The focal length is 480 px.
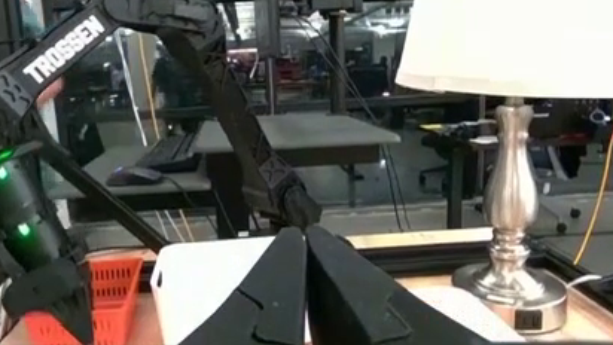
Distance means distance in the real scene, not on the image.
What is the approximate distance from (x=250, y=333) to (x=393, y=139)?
3.958 ft

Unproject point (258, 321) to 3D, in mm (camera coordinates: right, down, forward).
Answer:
(-6, 20, 64)

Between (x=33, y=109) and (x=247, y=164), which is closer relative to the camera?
(x=33, y=109)

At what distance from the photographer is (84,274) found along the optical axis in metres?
0.43

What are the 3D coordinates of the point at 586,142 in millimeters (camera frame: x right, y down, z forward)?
(1468, -162, 2676)

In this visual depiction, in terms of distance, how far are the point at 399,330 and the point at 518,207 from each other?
57.3 cm

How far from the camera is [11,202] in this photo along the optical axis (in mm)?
399

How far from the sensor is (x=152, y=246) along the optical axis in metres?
0.78

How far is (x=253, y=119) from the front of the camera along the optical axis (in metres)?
0.61

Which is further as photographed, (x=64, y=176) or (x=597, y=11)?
(x=64, y=176)

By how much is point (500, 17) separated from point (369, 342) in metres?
0.46

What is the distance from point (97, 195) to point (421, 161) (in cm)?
364.1

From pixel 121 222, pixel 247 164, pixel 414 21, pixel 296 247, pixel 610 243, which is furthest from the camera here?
pixel 610 243

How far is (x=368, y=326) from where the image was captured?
2.54 inches

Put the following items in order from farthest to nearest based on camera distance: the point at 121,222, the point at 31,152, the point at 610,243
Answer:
the point at 610,243
the point at 121,222
the point at 31,152

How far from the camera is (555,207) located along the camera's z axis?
4057 mm

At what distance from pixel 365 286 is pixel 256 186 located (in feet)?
1.88

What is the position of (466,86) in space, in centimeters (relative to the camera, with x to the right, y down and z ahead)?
(15.4, -8.3, 48.4)

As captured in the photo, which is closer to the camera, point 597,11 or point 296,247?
point 296,247

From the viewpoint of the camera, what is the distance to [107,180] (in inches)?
45.52

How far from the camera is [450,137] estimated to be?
2883 millimetres

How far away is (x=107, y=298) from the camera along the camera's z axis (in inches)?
26.76

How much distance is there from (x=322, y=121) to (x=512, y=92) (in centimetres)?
117.7
